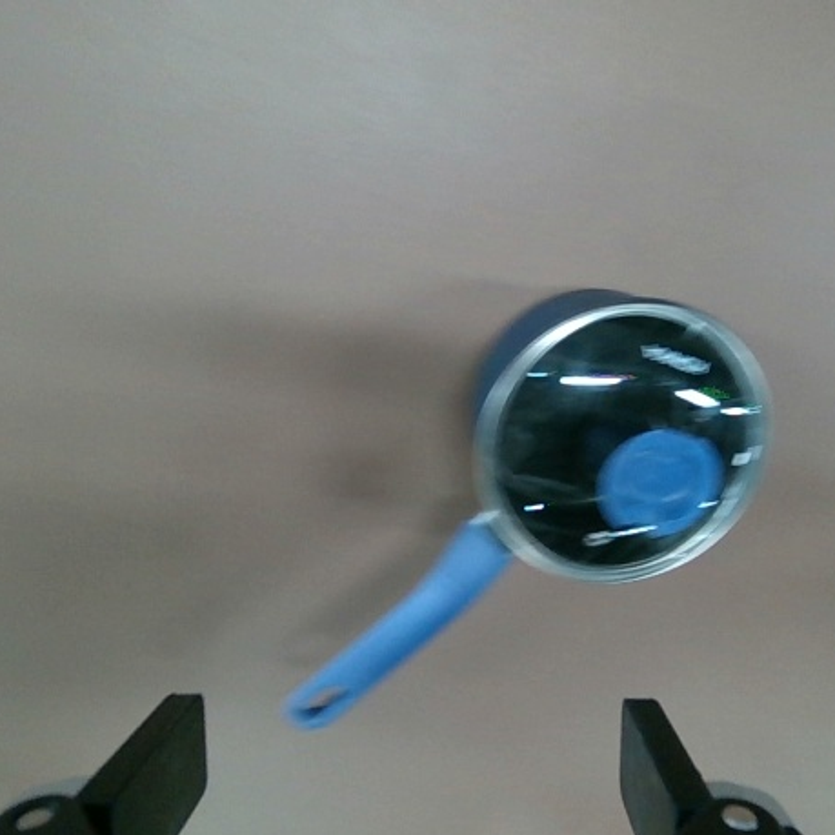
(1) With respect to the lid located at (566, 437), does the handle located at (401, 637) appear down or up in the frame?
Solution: Down
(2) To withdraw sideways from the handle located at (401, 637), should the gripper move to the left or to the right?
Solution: Right
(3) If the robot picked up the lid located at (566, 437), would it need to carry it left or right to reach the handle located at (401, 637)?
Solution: Left
